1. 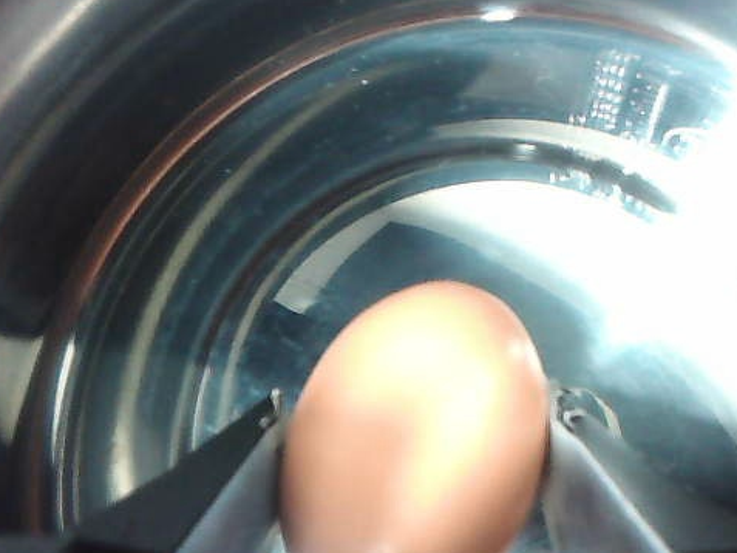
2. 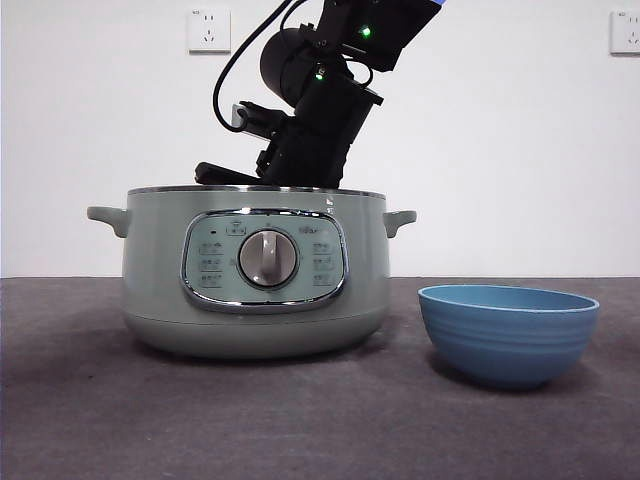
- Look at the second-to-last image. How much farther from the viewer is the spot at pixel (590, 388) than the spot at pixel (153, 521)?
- The range offset of the spot at pixel (590, 388) beyond the spot at pixel (153, 521) is 2.1 inches.
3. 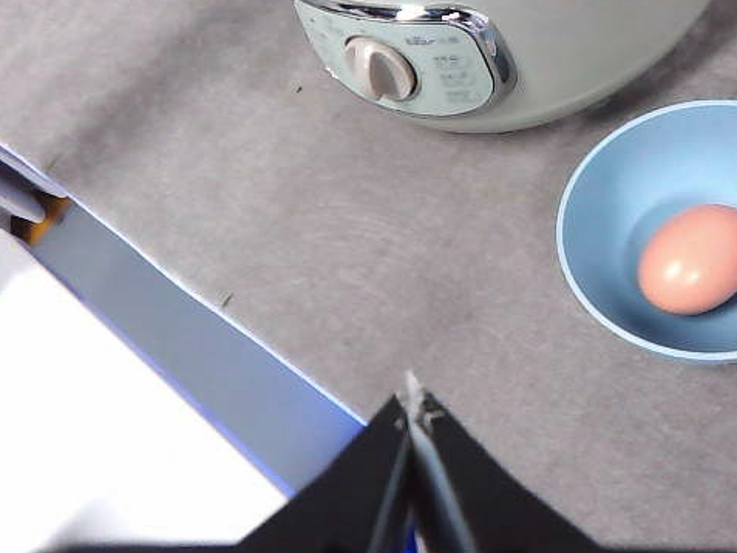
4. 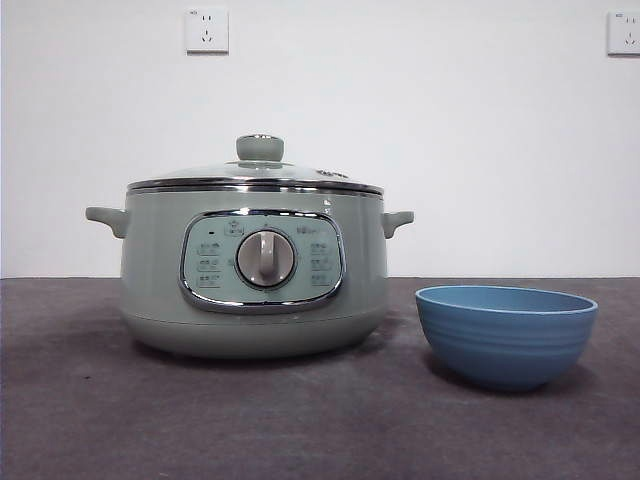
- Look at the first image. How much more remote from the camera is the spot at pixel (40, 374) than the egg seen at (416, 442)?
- The depth of the spot at pixel (40, 374) exceeds that of the egg seen at (416, 442) by 1.5 inches.
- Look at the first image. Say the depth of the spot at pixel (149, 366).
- The depth of the spot at pixel (149, 366) is 6.1 inches.
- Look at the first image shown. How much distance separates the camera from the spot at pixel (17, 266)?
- The spot at pixel (17, 266) has a depth from the camera of 5.1 inches.
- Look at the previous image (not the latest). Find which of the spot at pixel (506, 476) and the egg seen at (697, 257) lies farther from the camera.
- Between the spot at pixel (506, 476) and the egg seen at (697, 257), the one lying at greater depth is the egg seen at (697, 257).
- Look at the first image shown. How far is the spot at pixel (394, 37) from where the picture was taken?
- From the lens, the spot at pixel (394, 37) is about 5.4 inches away.
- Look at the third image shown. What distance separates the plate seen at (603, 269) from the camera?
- The z-distance from the camera to the plate seen at (603, 269) is 12.9 inches.
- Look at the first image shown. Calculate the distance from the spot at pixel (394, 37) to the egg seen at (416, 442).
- The estimated distance from the egg seen at (416, 442) to the spot at pixel (394, 37) is 3.2 inches.
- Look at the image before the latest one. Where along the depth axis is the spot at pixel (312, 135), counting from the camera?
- Seen from the camera, the spot at pixel (312, 135) lies at a depth of 18.4 inches.
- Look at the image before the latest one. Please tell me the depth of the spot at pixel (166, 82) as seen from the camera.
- The depth of the spot at pixel (166, 82) is 21.5 inches.
